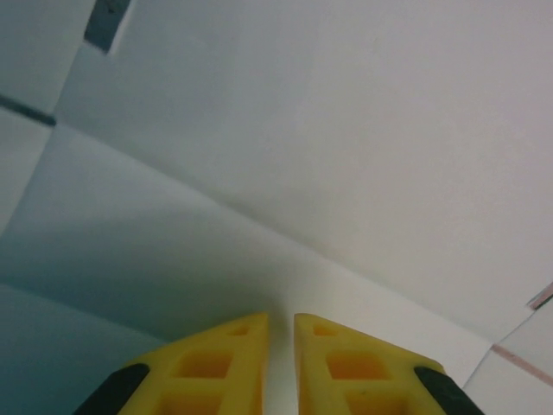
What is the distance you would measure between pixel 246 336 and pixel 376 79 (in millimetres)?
70

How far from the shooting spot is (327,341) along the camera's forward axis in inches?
2.84

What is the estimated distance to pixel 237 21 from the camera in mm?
76

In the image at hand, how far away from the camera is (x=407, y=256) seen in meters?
0.102

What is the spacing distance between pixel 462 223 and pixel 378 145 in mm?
39

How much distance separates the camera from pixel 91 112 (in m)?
0.074

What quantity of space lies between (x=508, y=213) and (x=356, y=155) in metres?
0.058

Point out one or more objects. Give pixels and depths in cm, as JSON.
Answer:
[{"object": "card", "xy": [328, 147], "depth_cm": 8.8}]

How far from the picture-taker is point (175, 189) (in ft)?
0.272

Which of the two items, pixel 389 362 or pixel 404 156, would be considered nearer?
pixel 389 362

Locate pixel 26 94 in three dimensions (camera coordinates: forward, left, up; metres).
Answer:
(0.071, 0.053, 0.024)

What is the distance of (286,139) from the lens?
0.085 m

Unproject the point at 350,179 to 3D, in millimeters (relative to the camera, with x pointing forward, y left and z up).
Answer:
(92, -20, 7)

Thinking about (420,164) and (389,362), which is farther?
(420,164)

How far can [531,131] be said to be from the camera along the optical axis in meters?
0.101

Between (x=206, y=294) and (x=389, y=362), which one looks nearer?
(x=389, y=362)

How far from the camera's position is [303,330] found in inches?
3.05

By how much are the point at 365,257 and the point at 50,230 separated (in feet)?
0.272
